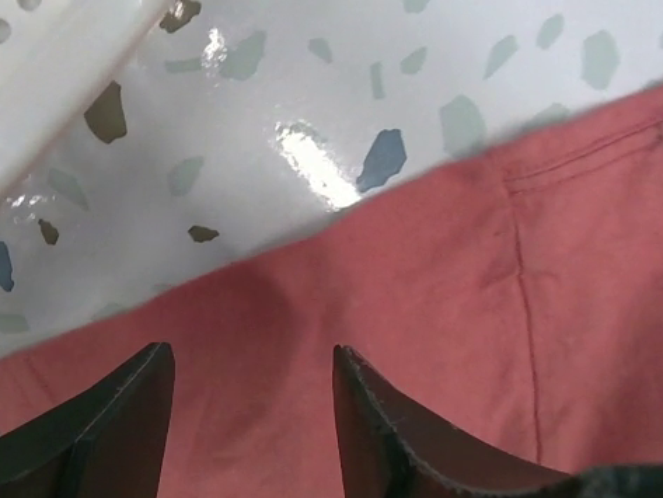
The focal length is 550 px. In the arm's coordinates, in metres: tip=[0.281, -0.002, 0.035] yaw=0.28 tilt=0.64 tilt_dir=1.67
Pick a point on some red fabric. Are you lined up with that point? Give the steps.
Red fabric: at (531, 285)
Spot straight below the gripper: (242, 326)
Error right in the picture: about 0.100 m
Error up in the picture: about 0.010 m
Picture right, in the arm's axes = (cos(yaw), sin(yaw)) = (cos(0.28), sin(0.28)) = (0.961, 0.276)
Picture up, in the arm's axes = (-sin(yaw), cos(yaw)) = (-0.276, 0.961)
Move = error right * picture right + error up * picture up = 0.100 * (0.961, 0.276) + 0.010 * (-0.276, 0.961) = (0.093, 0.037) m
Goal = tip + move = (0.281, -0.002) + (0.093, 0.037) = (0.374, 0.035) m
Length of the move = sqrt(0.093^2 + 0.037^2) = 0.100 m
Lined up (within 0.02 m)? 0.100 >= 0.02, so no
